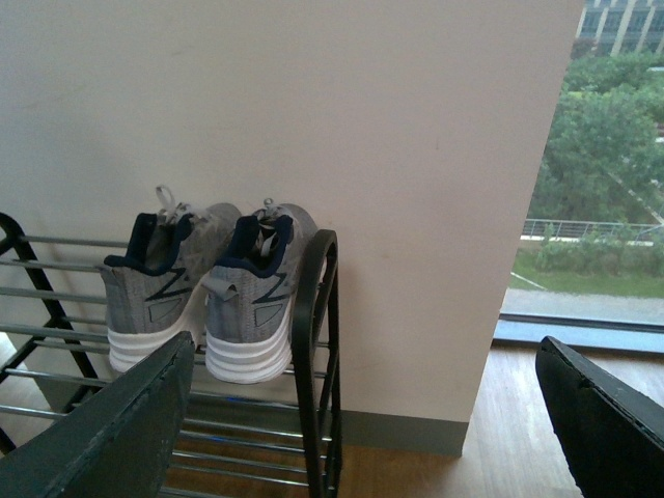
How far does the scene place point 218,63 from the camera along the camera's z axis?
18.23 inches

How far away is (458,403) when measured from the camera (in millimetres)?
703

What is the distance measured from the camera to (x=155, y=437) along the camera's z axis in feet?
0.266

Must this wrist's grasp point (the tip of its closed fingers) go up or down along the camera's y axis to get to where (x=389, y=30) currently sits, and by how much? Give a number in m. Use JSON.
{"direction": "up", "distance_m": 0.252}

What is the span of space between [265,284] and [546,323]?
1148 mm

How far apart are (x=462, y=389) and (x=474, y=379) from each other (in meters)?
0.031

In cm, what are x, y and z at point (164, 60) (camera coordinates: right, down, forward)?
(-19.3, -22.2, 47.0)

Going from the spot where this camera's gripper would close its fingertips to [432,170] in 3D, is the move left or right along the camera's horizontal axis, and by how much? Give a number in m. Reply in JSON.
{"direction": "right", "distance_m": 0.111}

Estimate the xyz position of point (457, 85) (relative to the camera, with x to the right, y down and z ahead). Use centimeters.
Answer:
(13.4, -18.1, 44.2)

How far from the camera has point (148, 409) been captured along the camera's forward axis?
0.256 feet

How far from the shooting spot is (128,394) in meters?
0.075

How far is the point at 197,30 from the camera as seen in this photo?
0.447 meters

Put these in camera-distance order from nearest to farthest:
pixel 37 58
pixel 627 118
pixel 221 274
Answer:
1. pixel 221 274
2. pixel 37 58
3. pixel 627 118

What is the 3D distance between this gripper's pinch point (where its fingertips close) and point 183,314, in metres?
0.335

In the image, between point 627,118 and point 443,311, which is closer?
point 443,311

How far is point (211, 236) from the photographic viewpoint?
16.93 inches

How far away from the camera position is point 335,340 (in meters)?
0.589

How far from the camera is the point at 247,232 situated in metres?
0.390

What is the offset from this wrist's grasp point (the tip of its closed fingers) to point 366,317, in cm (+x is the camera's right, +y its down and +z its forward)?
(4.4, 7.3, 51.9)

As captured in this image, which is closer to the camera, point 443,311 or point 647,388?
point 443,311

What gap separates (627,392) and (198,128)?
0.515m

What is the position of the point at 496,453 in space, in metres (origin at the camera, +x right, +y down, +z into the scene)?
(0.354, 0.431, 0.883)

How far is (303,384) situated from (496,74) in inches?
14.49

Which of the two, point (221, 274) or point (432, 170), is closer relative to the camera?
point (221, 274)

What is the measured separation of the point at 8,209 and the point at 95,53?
0.297 m

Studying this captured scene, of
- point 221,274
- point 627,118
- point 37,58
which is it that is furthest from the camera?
point 627,118

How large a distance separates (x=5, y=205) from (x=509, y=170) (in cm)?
70.4
